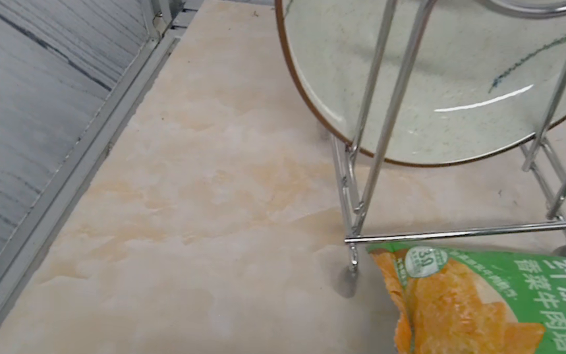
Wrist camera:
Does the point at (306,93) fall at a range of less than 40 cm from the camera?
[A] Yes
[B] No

A

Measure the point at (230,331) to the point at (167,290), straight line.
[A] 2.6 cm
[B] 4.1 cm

B

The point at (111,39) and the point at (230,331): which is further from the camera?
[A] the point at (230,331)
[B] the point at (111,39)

B

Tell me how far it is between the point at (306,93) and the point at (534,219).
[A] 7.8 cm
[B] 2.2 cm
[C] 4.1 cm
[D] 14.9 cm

D

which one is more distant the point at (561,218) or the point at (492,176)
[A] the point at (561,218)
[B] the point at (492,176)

B

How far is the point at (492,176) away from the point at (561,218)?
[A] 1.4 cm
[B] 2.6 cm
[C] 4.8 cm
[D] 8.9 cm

C

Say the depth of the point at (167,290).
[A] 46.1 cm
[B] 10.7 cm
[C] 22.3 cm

C

